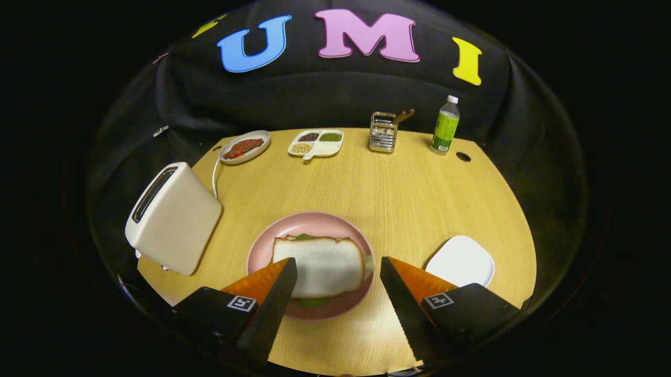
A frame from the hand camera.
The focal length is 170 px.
Which is further off, the spot at x=277, y=230 or the spot at x=205, y=125?
=> the spot at x=205, y=125
Is there a green-labelled bottle in view?
=> yep
Distance of the pink plate from the lens? Not visible? Then just say "NOT_FOUND".
=> ~297 mm
Check whether the camera can see a white tray.
=> yep
